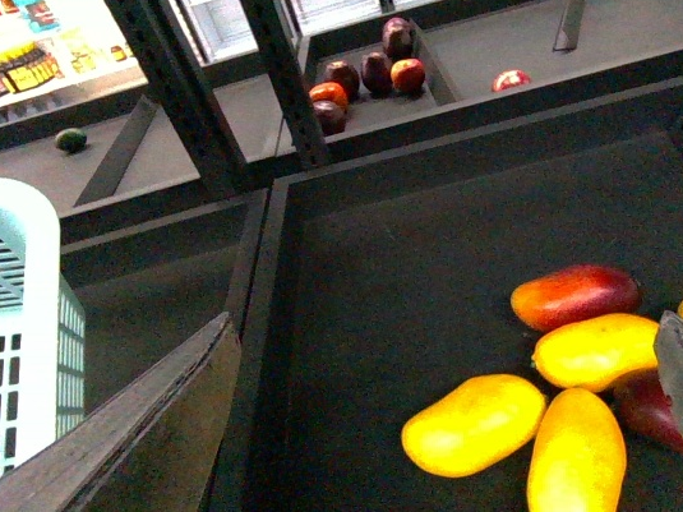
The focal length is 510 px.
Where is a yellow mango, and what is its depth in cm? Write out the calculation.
Position in the image: (475, 425)
Endpoints: (417, 466), (534, 386)
Apparent size = √((534 − 417)² + (466 − 386)²) = 142 px
Real size ≈ 11.9 cm
Depth = focal length × real size / apparent size = 510 × 11.9 / 142 = 42.7 cm
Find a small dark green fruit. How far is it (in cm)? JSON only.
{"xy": [70, 139], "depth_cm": 141.0}
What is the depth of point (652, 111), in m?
0.754
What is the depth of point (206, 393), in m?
0.082
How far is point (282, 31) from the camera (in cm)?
70.8
